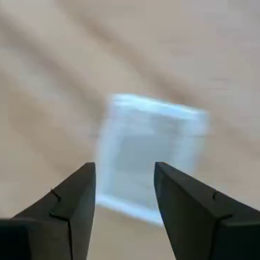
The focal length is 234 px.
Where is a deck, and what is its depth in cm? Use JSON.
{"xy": [147, 147], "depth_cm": 19.5}
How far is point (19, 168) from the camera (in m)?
0.241
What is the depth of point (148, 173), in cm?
19.5
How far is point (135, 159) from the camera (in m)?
0.199
